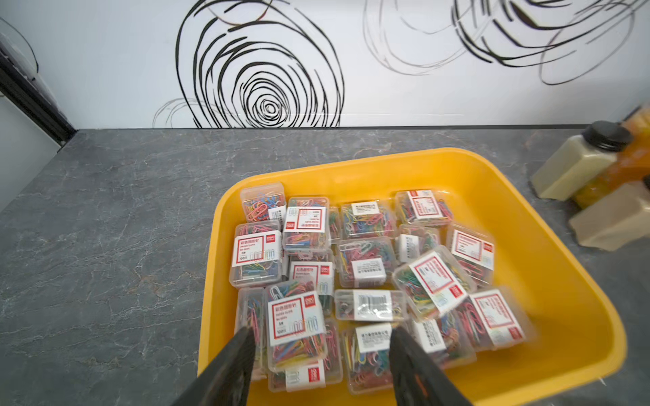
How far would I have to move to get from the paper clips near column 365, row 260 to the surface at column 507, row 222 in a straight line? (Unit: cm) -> Close to 18cm.
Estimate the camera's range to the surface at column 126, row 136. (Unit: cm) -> Looks like 44cm.
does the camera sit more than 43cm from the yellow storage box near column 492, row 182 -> no
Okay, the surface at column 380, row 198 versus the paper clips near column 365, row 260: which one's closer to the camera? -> It looks like the paper clips near column 365, row 260 is nearer.
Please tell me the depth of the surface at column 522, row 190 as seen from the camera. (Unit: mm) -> 365mm from the camera.
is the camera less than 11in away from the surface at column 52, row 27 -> no
